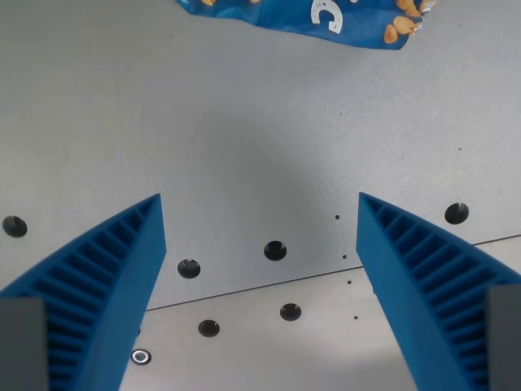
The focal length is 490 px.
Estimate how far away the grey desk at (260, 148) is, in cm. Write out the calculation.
Actual size ≈ 19.7 cm
Opposite edges: (260, 28), (260, 285)
Apparent size = 285 - 28 = 257 px
Depth = focal length * actual size / apparent size = 490 * 19.7 / 257 = 37.6 cm
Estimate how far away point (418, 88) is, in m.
0.333
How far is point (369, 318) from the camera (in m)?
0.416
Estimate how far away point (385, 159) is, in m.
0.355
